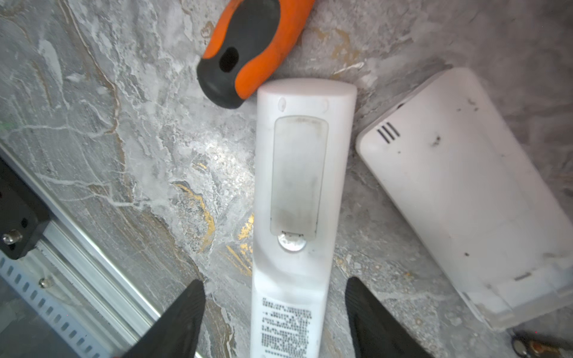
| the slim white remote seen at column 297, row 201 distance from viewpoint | 10.6 cm |
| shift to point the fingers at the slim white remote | right: 1.4 cm, up: 2.8 cm |
